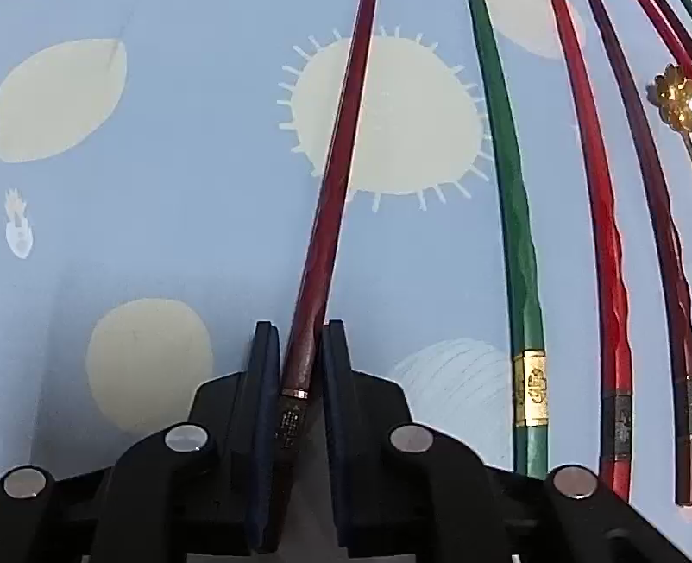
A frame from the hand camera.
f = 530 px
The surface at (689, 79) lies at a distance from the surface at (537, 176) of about 9.1 cm.
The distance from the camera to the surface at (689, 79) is 16.8 cm.
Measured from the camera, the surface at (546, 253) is 14.7 cm away.
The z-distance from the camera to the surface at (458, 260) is 14.3 cm.
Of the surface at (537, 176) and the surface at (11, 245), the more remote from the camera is the surface at (537, 176).
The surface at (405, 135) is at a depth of 15.4 cm.
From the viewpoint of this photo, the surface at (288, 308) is 13.3 cm away.
